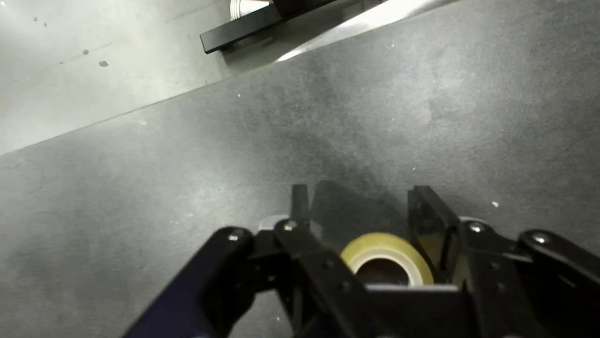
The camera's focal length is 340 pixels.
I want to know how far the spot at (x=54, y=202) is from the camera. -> 21.2cm from the camera.
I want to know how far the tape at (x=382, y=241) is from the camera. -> 15.0cm from the camera.
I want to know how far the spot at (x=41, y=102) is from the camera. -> 128.8cm from the camera.
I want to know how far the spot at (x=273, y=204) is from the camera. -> 18.5cm from the camera.
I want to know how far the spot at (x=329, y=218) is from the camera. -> 17.9cm from the camera.
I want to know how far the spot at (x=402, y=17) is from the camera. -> 18.6cm from the camera.
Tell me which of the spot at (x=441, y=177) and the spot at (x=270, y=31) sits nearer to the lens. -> The spot at (x=441, y=177) is in front.
